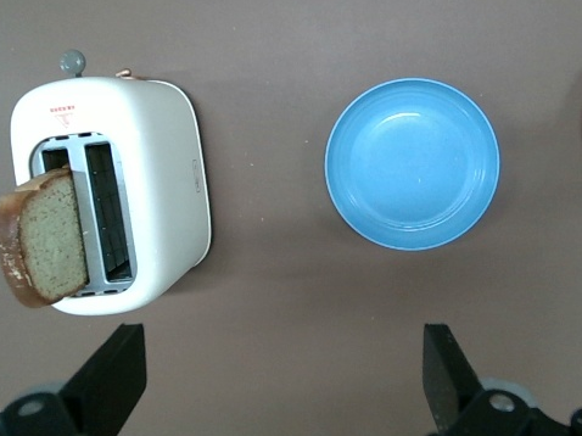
Operator: If the robot kept only the right half of the image, would the toaster still be visible?
Robot: No
Operator: Would nudging the camera rightward bring the toaster closer to the middle of the view?
Robot: No
